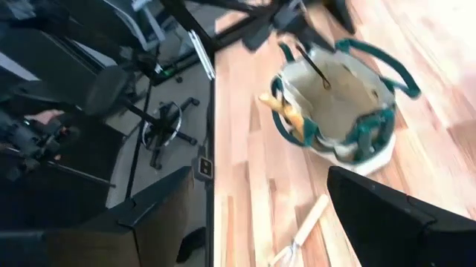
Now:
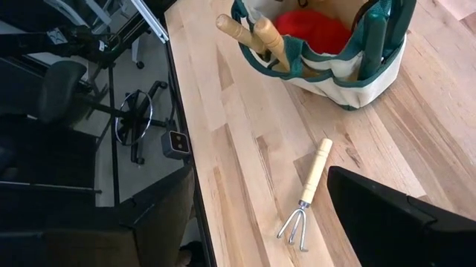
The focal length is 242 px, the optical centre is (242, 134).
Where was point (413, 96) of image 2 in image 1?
[399, 178]
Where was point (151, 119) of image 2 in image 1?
[177, 131]
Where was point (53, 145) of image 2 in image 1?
[85, 134]
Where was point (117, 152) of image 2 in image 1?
[139, 153]
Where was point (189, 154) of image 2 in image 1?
[211, 179]
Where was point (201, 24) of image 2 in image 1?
[244, 72]
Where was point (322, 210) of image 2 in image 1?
[309, 253]
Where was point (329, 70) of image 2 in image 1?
[333, 148]
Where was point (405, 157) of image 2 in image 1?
hidden
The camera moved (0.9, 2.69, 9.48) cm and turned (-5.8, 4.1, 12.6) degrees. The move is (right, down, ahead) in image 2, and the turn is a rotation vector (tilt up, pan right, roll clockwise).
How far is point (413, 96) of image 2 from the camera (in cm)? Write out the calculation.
Match in image 1: (399, 178)
Lens distortion: small
Corrected for the turn = (399, 178) rotated by (5.8, -4.1, -12.6) degrees = (378, 120)
Parallax in x = 378 − 413 = -35 px
Pixels from centre = 378 − 242 = 136 px
Depth = (focal length × move right − pixels from centre × move ahead) / parallax = (242 × 0.9 − 136 × 9.48) / (-35) = (217.8 − 1289.28) / (-35) = -1071.48 / (-35) = 30.6 cm
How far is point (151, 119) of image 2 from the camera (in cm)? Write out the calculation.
Match in image 1: (177, 131)
Lens distortion: small
Corrected for the turn = (177, 131) rotated by (5.8, -4.1, -12.6) degrees = (156, 123)
Parallax in x = 156 − 151 = 5 px, too small to triangulate
Estimated depth ≈ 187.8 cm
